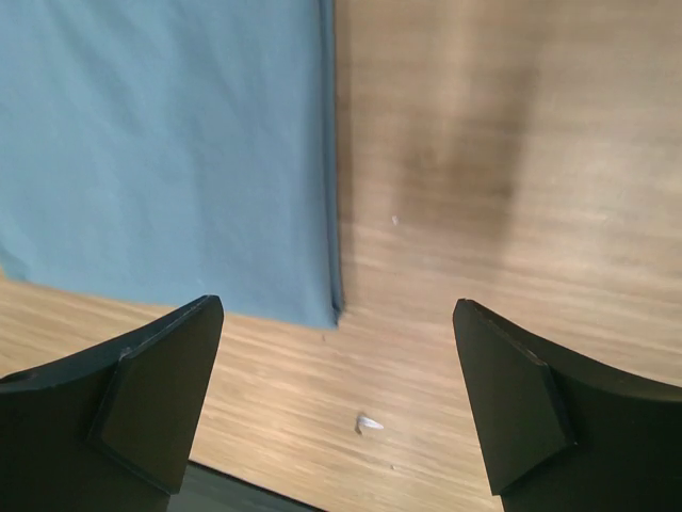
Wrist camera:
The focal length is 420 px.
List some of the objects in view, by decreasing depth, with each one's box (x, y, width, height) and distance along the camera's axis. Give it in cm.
- small white scrap: [355, 414, 29, 21], 25.2 cm
- blue folded cloth: [0, 0, 342, 327], 22.2 cm

